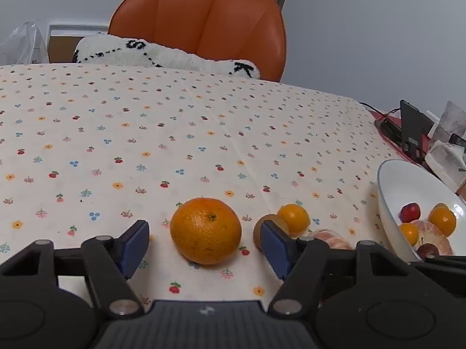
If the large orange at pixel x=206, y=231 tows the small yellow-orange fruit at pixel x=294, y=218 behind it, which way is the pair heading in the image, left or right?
left
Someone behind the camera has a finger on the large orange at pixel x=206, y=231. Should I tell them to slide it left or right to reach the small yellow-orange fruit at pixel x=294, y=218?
right
